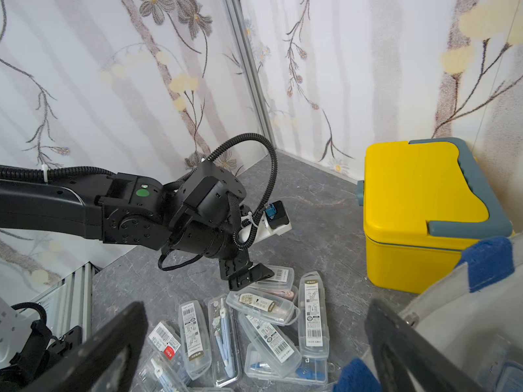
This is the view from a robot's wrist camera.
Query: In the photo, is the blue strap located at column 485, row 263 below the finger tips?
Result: Nope
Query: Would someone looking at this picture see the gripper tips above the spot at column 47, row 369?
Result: Yep
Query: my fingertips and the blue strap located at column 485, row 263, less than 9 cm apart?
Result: Nope
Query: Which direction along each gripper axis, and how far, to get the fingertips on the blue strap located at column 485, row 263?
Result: Right: 17.8 cm; down: 3.4 cm; forward: 6.6 cm
